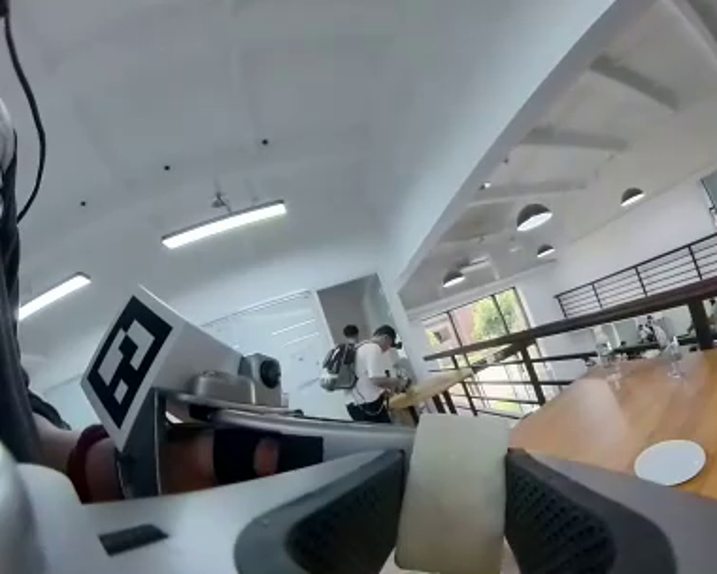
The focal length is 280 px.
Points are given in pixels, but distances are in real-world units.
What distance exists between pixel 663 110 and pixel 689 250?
2.796 meters

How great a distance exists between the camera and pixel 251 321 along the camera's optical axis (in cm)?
381.9

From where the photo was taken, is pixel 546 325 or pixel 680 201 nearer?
pixel 546 325

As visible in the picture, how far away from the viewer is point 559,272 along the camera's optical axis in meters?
6.382

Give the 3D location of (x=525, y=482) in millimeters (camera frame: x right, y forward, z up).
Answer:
(47, 64, -60)

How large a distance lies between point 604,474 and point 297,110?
336.7cm

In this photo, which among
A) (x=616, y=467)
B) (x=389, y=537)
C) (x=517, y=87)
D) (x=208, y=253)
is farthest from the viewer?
(x=208, y=253)

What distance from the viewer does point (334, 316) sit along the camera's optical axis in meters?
4.163

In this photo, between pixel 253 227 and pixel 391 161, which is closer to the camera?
pixel 391 161

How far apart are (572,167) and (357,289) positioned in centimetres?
452.0

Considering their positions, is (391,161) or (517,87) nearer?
(517,87)

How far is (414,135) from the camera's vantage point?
8.269 feet

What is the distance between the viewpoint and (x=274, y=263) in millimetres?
3999

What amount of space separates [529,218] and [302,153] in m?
2.849

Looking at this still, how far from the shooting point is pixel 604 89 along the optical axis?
2.625 meters

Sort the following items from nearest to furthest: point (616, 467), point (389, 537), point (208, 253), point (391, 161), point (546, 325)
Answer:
point (389, 537), point (616, 467), point (546, 325), point (391, 161), point (208, 253)

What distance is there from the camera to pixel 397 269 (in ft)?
12.864

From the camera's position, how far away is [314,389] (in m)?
3.642

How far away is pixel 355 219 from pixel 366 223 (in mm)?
169

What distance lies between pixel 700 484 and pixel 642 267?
676.4 centimetres

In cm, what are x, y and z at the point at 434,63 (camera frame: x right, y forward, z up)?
(46.0, 190.6, 174.9)

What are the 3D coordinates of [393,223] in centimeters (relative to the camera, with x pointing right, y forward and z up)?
(42.1, 365.8, 81.0)

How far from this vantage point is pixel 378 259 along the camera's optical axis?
13.397 feet
